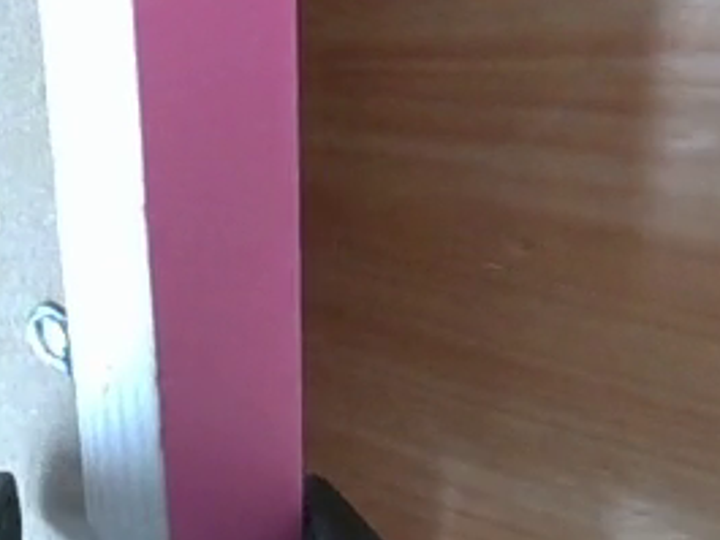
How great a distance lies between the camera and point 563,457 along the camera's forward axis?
154 millimetres

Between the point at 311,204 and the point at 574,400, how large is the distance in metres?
0.045

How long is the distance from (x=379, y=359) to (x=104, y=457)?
5.4 centimetres

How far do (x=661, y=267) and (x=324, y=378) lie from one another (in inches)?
2.17

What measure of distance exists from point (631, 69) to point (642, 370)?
3.5cm

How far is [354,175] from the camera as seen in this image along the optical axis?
160 millimetres

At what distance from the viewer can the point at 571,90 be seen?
14.0cm

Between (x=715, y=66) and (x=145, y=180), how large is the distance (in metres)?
0.062

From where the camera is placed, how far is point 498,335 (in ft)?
0.505

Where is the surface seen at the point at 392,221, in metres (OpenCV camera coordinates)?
(0.004, -0.006, 0.159)

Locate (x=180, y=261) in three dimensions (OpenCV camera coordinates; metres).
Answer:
(-0.017, -0.001, 0.111)

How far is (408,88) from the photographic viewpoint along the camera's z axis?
15.2 cm

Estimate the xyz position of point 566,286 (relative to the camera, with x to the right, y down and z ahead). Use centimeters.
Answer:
(2.4, 0.2, 14.6)

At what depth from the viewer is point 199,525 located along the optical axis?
12.0 centimetres

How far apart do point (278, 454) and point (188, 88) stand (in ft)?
0.133

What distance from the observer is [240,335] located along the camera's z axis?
11.7 cm

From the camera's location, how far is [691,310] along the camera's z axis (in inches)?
5.45

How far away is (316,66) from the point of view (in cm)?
15.9
